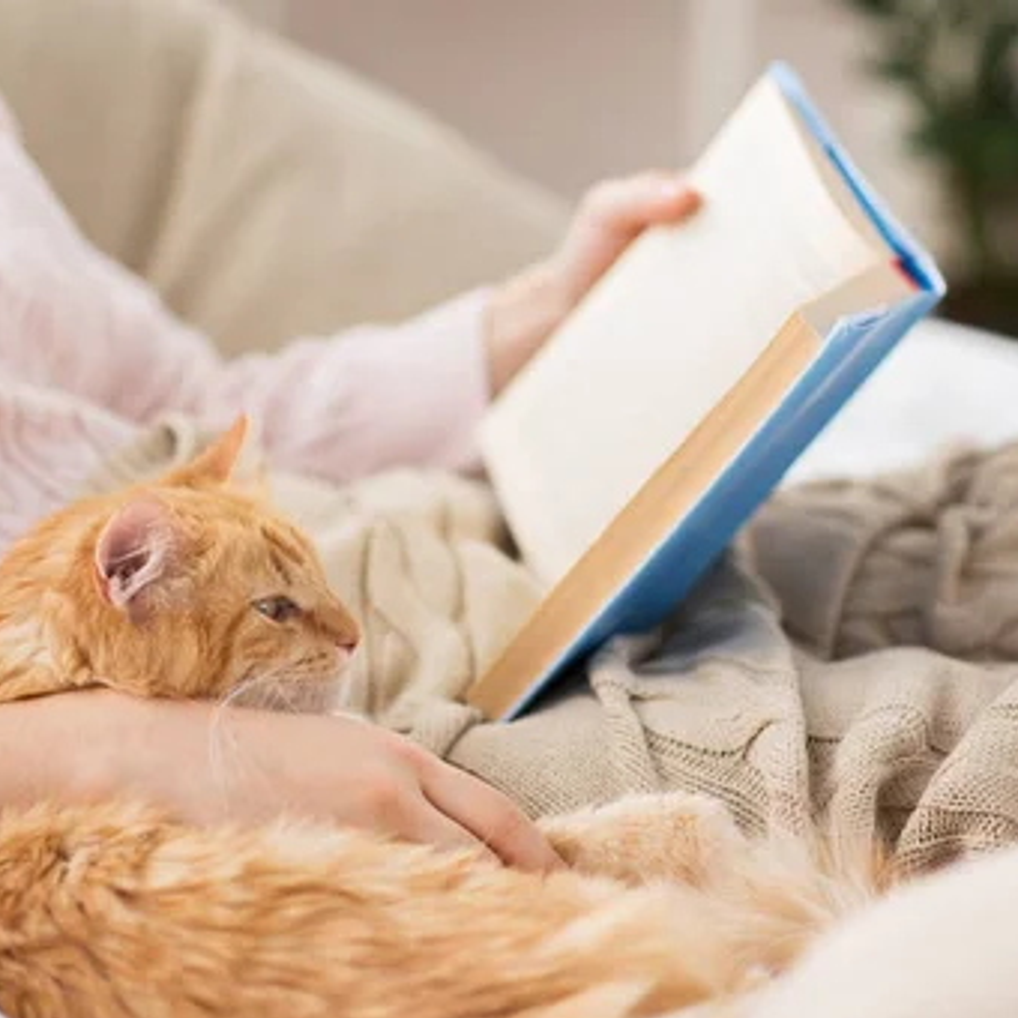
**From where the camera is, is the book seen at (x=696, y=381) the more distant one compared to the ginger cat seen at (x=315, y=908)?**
yep

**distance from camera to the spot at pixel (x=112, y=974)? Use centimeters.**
74.8

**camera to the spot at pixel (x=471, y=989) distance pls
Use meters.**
0.730

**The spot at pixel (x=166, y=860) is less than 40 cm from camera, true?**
nope

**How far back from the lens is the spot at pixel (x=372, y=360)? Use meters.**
1.202

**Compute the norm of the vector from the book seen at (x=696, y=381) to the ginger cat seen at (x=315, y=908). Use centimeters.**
30.2

